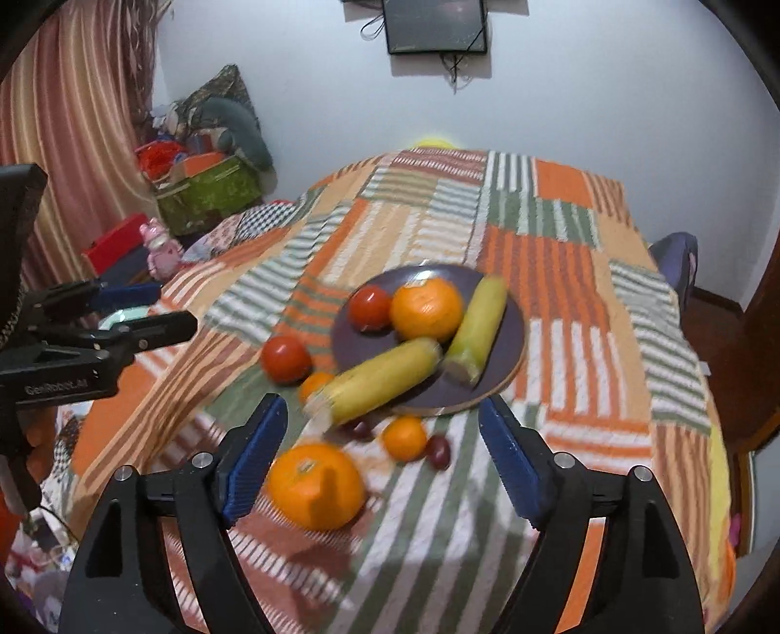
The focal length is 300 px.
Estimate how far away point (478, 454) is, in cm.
20.0
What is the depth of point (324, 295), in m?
0.366
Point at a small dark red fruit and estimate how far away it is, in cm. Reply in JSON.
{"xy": [437, 450], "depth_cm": 19.3}
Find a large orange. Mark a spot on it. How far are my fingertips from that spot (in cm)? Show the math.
Where the fingertips would meet: at (384, 406), depth ≈ 12.9 cm
Large orange: at (429, 307), depth ≈ 25.8 cm
Forward = object depth - fingertip depth = 25.8 - 12.9 = 12.9 cm
Right of the fingertips ≈ 4.0 cm
Down from the fingertips ≈ -5.1 cm
Straight-line distance = sqrt(forward^2 + right^2 + down^2) = sqrt(12.9^2 + 4.0^2 + (-5.1)^2) = 14.4 cm
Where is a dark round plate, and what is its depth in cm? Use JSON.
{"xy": [439, 395], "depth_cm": 24.0}
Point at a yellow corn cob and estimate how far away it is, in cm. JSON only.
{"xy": [464, 362], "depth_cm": 23.1}
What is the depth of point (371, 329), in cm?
30.2
